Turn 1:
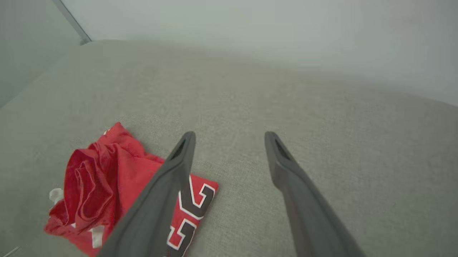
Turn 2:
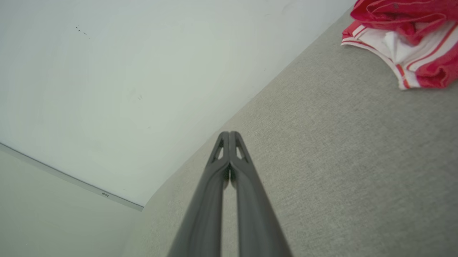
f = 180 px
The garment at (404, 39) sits 0.165 m from the camera.
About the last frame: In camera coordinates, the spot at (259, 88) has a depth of 0.622 m.
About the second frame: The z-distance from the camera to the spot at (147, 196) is 1.051 m.
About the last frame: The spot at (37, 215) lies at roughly 0.768 m from the camera.
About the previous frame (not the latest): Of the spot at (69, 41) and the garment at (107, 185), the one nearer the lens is the garment at (107, 185).
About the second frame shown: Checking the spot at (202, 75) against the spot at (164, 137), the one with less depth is the spot at (202, 75).
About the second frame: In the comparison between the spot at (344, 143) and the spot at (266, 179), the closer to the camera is the spot at (344, 143).
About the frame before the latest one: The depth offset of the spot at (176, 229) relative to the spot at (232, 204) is -0.036 m.
